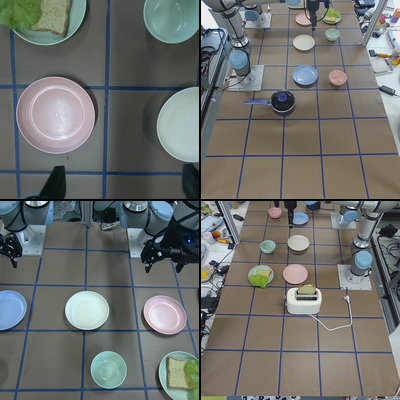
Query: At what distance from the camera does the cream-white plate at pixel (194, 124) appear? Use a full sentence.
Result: Measured from the camera, the cream-white plate at pixel (194, 124) is 50.6 cm away.
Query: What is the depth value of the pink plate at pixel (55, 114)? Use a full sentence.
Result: The camera is separated from the pink plate at pixel (55, 114) by 51.8 cm.
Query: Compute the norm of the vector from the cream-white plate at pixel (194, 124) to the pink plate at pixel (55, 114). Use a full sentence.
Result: As the crow flies, the cream-white plate at pixel (194, 124) to the pink plate at pixel (55, 114) is 37.5 cm.
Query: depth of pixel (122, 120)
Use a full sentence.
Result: Pixel (122, 120) is at a depth of 51.9 cm.
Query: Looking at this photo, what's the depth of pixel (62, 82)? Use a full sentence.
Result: Pixel (62, 82) appears at a camera distance of 49.7 cm.
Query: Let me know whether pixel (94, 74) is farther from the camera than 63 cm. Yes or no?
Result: no
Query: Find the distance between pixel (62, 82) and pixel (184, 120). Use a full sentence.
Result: The 3D distance between pixel (62, 82) and pixel (184, 120) comes to 33.6 cm.
